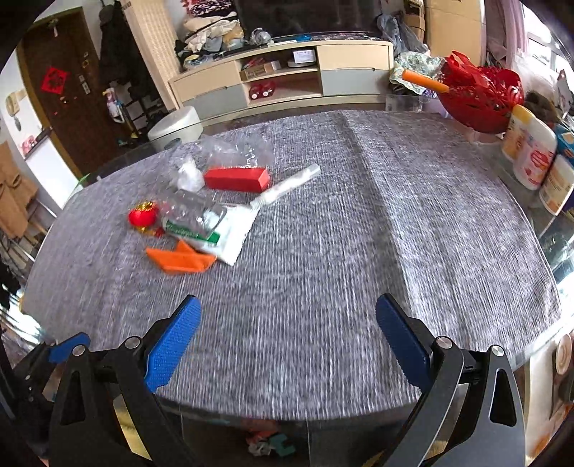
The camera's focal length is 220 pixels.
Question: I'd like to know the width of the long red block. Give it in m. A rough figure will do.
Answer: 0.03 m

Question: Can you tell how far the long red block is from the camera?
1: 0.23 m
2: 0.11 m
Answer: 1

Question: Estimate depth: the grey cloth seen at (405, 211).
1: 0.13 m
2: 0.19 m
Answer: 2

